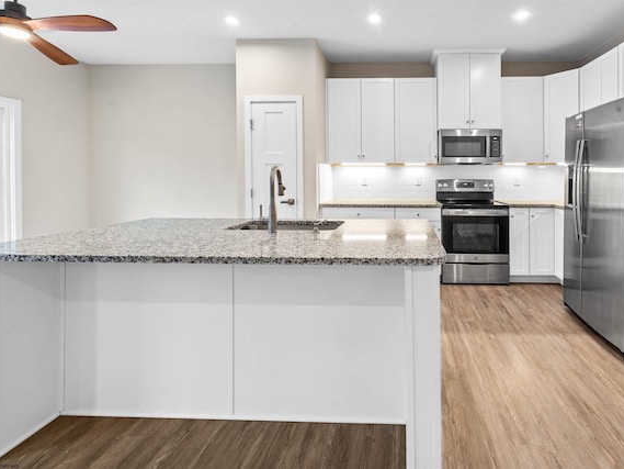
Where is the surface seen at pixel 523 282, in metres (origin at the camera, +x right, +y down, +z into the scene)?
(2.30, 0.52, 6.19)

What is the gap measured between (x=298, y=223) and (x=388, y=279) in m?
1.34

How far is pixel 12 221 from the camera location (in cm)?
557

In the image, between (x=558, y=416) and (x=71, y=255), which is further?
(x=558, y=416)

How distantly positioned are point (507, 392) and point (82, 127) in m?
5.62

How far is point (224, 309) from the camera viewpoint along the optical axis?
2.52 m

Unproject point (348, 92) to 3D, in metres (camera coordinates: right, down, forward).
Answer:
(0.39, -1.54, 6.24)

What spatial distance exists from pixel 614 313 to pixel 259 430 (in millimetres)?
2488

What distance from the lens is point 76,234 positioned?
2.81m

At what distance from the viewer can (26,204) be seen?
5.74 metres

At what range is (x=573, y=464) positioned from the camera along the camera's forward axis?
221cm

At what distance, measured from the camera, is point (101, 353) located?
2.60 m

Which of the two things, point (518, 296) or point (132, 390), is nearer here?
point (132, 390)

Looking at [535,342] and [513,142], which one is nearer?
[535,342]

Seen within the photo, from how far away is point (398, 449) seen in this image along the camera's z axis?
231cm

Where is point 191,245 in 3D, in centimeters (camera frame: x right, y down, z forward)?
(-49, 4, 235)

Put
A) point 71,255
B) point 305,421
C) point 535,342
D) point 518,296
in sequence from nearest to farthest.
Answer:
point 71,255, point 305,421, point 535,342, point 518,296

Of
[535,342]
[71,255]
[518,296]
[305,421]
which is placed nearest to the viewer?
[71,255]

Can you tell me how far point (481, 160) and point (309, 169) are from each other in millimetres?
1925

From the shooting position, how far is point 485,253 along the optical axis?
6018 millimetres

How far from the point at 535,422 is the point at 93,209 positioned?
18.8 ft

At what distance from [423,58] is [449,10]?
1767 millimetres

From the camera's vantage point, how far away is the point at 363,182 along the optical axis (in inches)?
266
